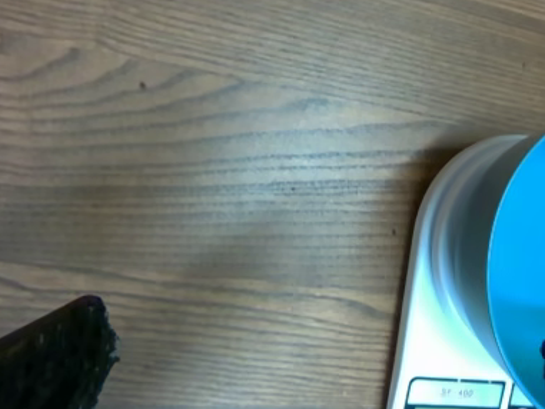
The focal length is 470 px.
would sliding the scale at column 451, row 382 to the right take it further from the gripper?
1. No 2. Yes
2
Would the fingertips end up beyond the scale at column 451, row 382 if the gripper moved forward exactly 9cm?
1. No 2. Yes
1
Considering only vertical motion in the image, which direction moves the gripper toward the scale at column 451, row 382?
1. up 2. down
2
